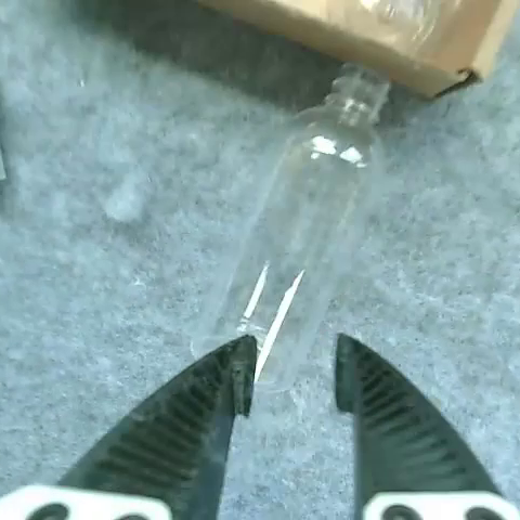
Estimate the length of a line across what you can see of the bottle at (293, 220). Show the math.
Physical size: about 4.0 cm
Opposite edges: (260, 207), (352, 245)
Size in pixels = sqrt((352 - 260)^2 + (245 - 207)^2) = 100 px
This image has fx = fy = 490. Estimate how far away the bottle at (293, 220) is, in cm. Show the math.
Distance from the camera = focal length * physical size / size in pixels = 490 * 4.0 / 100 = 19.6 cm
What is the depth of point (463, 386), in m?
0.20
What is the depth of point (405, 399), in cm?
10.5
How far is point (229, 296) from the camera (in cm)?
19.9
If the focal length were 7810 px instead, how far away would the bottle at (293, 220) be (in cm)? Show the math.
Distance from the camera = focal length * physical size / size in pixels = 7810 * 4.0 / 100 = 312.4 cm
